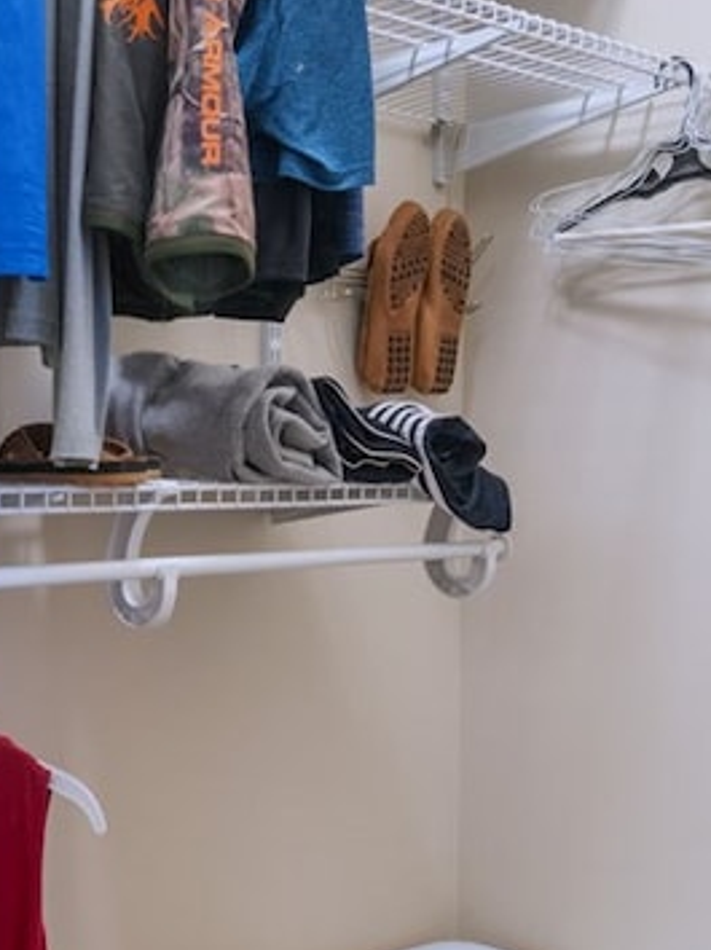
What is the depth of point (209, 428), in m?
1.45
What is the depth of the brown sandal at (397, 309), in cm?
189.4
